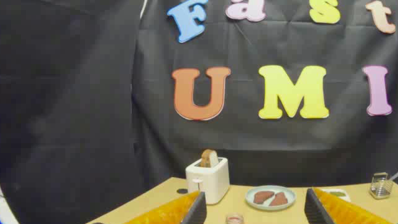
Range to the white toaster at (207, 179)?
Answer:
697 millimetres.
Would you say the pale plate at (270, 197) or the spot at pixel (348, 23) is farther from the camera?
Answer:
The spot at pixel (348, 23).
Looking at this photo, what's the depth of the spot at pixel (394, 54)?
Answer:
673 millimetres.
